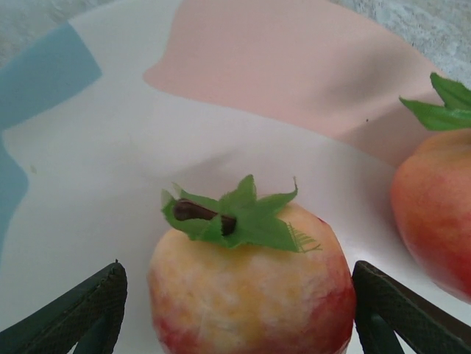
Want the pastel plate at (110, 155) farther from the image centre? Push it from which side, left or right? right
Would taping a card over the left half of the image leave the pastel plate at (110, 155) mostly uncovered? no
